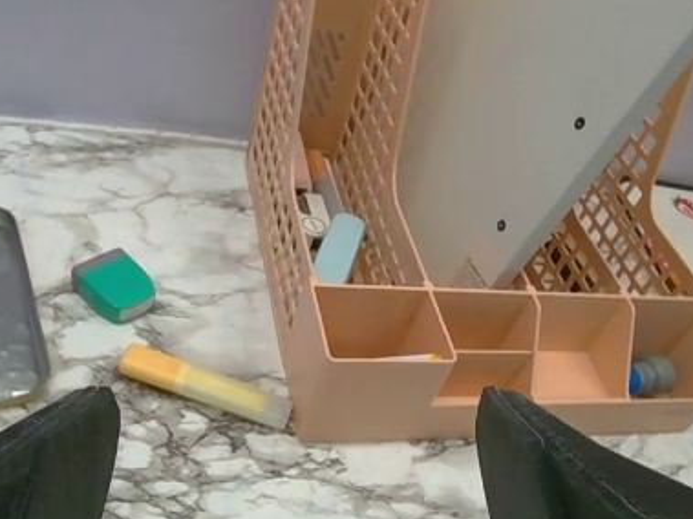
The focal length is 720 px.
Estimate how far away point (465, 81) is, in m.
0.54
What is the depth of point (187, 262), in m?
0.57
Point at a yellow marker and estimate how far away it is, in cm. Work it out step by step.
Pixel: (149, 366)
Edge pixels: (121, 356), (288, 414)
Size in the image = sqrt((288 - 121)^2 + (414 - 356)^2) = 177 px
Actual size: about 11.7 cm
Depth = focal length * actual size / size in the image = 720 * 11.7 / 177 = 47.6 cm
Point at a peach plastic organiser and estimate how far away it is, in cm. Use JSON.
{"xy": [607, 296], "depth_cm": 52.4}
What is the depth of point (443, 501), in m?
0.48
